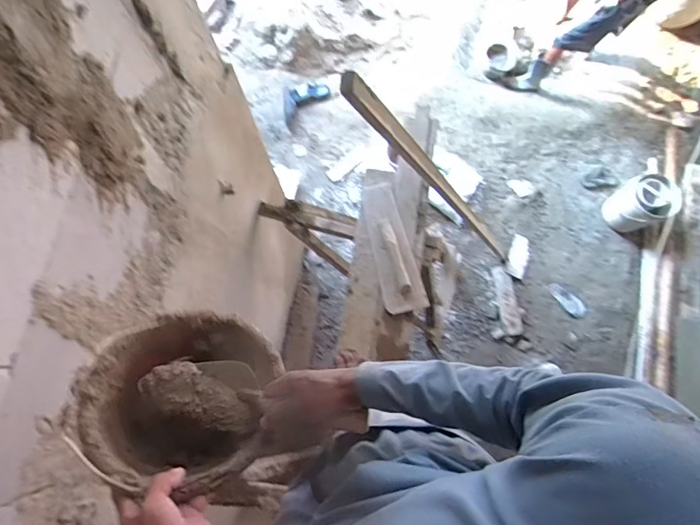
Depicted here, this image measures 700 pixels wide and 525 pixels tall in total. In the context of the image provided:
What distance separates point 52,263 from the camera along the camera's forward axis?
0.66m

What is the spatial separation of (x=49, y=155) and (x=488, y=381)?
2.131 ft

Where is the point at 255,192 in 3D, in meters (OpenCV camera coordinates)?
(-0.356, -0.264, 1.644)

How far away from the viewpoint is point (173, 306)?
1089mm

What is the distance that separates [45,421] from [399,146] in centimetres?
112.7

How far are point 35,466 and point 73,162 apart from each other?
0.49 meters

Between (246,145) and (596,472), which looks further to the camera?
(246,145)

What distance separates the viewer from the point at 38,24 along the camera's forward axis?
0.54 metres

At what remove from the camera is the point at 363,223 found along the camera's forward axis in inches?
64.16

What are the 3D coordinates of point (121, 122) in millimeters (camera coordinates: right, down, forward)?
(-384, -236, 736)

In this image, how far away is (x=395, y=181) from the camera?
167.3cm

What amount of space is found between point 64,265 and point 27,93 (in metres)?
0.27

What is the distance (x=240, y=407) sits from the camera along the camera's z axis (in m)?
0.60

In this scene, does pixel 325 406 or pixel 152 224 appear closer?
pixel 325 406

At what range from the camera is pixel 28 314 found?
63.0 cm

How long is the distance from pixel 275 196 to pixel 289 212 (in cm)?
26.3

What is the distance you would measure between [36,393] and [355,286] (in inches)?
41.48

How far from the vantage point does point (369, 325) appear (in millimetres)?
1573

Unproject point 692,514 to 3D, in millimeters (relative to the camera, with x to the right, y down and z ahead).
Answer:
(136, 100, 174)

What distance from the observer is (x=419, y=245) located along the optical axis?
5.297 ft

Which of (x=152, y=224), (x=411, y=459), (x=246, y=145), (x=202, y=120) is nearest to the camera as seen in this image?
(x=411, y=459)

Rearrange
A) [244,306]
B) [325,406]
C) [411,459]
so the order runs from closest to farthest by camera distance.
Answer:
[411,459] → [325,406] → [244,306]

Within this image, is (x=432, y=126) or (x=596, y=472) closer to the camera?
(x=596, y=472)
